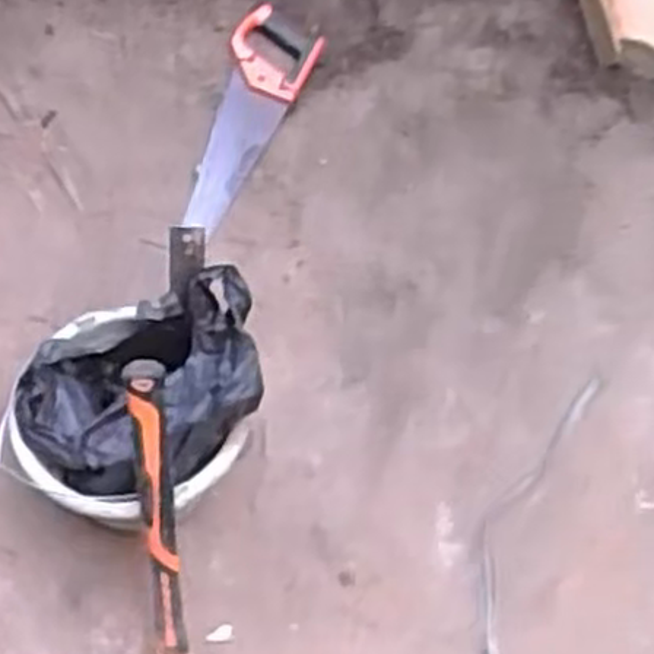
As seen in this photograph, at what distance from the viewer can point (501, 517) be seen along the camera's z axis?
1250mm

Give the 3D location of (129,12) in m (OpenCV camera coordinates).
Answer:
(-0.296, -0.470, 1.588)

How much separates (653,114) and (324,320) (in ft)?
1.895

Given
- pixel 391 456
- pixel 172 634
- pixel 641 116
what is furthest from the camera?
pixel 641 116

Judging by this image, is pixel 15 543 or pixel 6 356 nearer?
pixel 15 543

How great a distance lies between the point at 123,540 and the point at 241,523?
0.135 m

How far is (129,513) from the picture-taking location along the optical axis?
1.041 metres

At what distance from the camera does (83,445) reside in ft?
3.496

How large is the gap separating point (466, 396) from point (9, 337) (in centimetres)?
57.2

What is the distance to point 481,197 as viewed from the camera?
1.487 metres

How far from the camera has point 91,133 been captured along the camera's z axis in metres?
1.519

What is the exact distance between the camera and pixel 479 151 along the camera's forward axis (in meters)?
1.533

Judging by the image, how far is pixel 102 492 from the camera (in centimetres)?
105.3

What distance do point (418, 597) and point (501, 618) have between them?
0.301 ft

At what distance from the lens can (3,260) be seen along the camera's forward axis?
140.2cm

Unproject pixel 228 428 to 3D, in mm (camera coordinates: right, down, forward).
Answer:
(-100, 103, 1082)

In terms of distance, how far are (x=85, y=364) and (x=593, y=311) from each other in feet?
2.126

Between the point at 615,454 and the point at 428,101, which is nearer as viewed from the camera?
the point at 615,454

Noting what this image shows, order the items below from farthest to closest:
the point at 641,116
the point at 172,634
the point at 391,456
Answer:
the point at 641,116 > the point at 391,456 > the point at 172,634

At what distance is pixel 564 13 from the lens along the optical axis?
1579 millimetres

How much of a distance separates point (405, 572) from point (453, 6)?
84.3 centimetres

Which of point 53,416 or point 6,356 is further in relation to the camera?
point 6,356

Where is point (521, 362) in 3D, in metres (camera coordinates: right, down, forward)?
(0.238, 0.044, 1.343)
